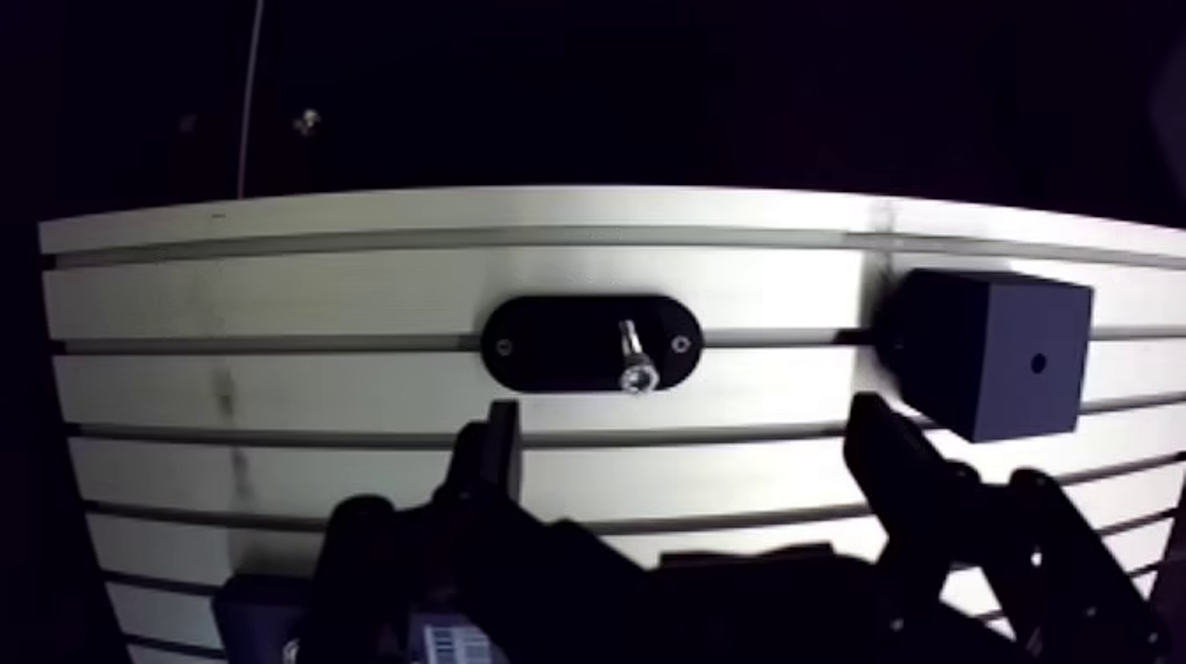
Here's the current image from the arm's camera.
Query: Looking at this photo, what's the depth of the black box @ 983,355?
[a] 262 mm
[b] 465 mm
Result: a
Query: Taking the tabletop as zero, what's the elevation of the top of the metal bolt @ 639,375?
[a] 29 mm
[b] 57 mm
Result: b
